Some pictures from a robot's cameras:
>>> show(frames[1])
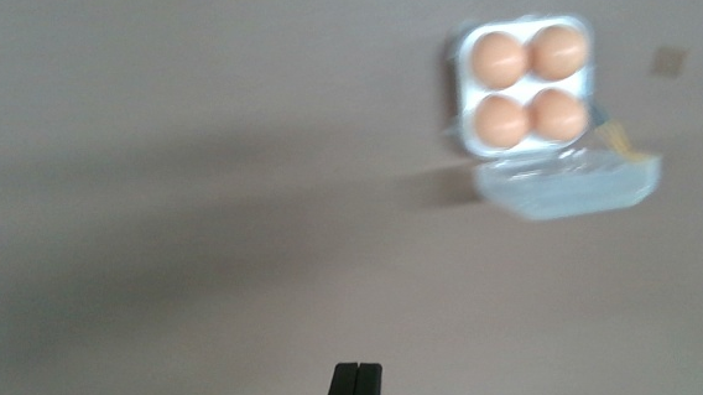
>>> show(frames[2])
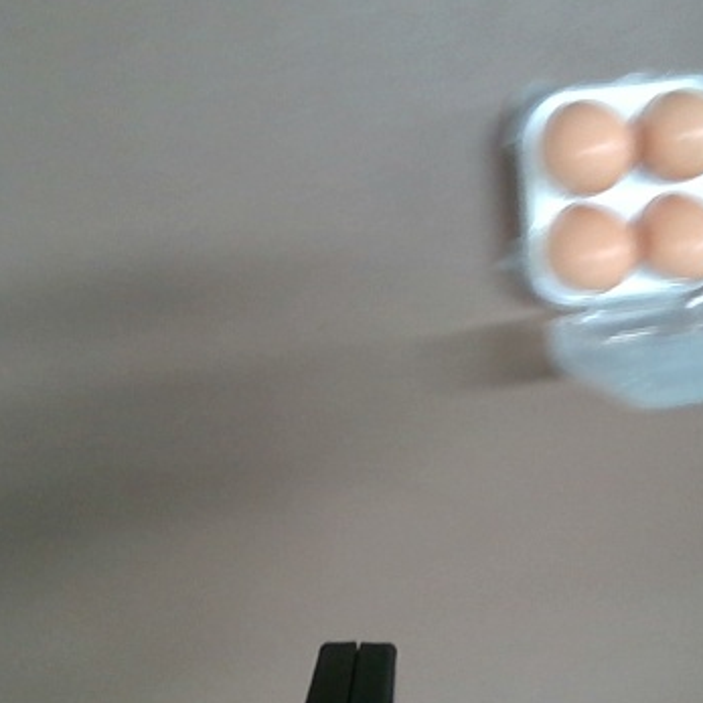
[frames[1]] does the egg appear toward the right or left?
Right.
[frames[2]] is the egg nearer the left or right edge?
Right.
